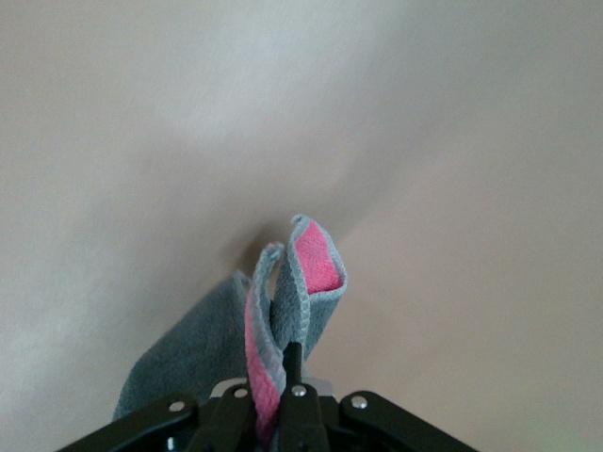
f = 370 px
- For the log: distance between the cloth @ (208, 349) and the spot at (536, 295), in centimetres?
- 29.9cm
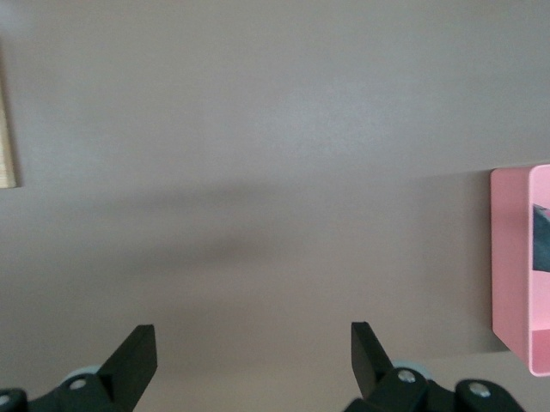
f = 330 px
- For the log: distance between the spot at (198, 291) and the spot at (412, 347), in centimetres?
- 39.8cm
